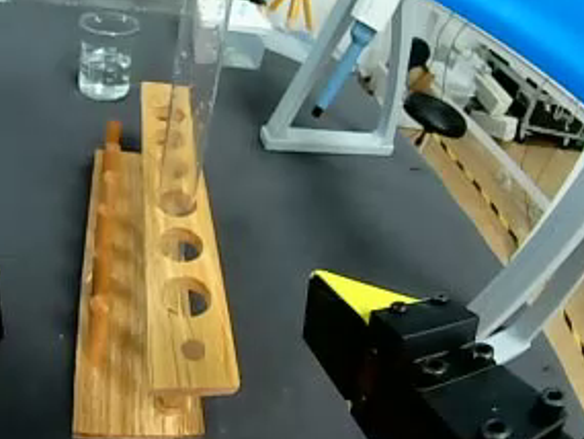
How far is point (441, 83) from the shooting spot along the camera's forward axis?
258.4 centimetres

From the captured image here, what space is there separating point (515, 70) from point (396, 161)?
116.57 inches

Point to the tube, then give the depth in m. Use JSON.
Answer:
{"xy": [203, 66], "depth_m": 0.167}

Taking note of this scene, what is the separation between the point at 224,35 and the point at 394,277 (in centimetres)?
26.3

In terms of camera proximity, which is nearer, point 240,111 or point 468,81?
point 240,111

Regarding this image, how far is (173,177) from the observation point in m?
0.207

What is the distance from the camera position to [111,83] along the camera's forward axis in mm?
409

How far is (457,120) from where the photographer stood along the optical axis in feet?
6.026

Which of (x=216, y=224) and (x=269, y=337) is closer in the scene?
(x=269, y=337)

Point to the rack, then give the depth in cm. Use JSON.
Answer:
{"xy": [152, 263], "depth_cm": 19.1}

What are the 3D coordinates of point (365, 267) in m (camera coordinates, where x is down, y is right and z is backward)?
(0.041, 0.063, -0.361)

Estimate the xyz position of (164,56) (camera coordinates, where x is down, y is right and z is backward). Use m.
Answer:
(-0.222, -0.169, -0.540)

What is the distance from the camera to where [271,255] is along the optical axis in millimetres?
340

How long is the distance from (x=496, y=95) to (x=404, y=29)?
2.684m

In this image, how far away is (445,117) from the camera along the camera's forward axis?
1805mm

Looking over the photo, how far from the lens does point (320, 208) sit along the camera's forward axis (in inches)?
15.74

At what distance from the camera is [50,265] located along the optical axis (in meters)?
0.260

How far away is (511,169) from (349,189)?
1.984m

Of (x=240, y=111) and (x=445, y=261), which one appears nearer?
(x=445, y=261)
